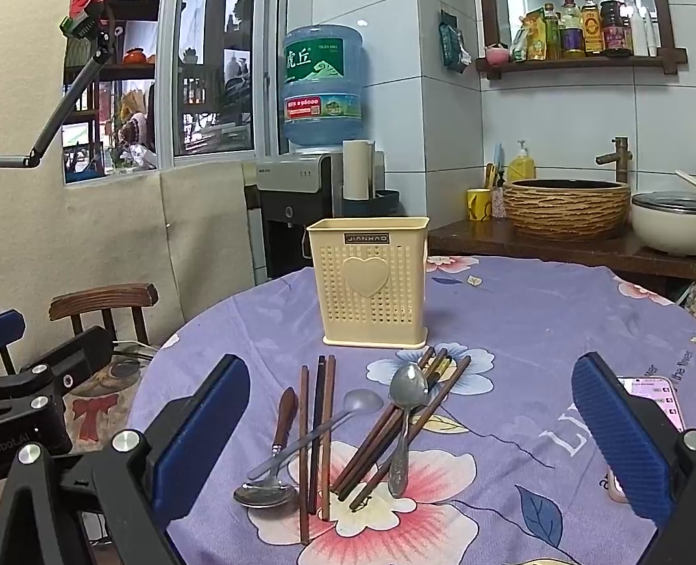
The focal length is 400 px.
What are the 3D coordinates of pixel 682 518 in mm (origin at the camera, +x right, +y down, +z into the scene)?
(52, 43, 40)

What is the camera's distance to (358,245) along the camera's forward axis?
46.3cm

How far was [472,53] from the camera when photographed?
1.242 m

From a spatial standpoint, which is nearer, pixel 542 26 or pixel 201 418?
pixel 201 418

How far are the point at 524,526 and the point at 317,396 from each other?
0.797 ft

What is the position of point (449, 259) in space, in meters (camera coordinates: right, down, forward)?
(0.220, -0.050, 0.848)

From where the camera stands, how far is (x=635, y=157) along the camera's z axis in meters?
1.004

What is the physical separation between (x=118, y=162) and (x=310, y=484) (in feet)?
3.910

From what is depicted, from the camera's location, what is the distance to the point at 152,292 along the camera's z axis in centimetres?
76.4

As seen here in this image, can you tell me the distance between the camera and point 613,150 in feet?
3.454

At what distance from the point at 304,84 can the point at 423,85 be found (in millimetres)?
361

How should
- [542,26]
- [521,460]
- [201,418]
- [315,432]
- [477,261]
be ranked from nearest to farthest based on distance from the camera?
[201,418] → [521,460] → [315,432] → [477,261] → [542,26]

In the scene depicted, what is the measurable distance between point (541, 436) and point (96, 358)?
1.047 feet

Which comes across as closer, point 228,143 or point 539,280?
point 539,280

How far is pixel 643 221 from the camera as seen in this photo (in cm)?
73.5

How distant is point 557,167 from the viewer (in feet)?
3.972

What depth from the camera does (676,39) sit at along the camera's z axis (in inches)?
29.95

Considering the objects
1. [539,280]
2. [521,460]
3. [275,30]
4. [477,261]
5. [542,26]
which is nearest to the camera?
[521,460]

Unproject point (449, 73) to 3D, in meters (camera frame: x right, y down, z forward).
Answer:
(0.323, -0.693, 1.166)

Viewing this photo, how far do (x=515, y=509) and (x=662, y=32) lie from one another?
4.503ft

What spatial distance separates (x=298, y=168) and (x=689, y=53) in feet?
4.315

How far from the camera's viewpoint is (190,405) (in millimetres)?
89

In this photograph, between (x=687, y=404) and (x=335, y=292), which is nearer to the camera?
(x=687, y=404)
